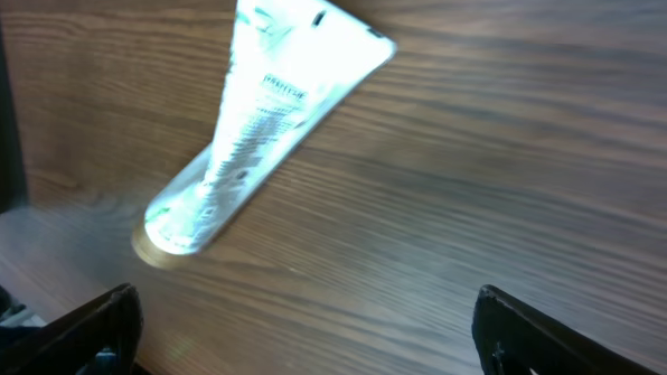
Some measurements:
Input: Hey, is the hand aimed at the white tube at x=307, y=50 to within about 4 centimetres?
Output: No.
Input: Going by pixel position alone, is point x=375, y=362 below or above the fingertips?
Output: Below.
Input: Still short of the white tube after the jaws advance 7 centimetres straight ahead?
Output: Yes.
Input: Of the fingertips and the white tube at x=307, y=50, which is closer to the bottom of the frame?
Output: The fingertips.
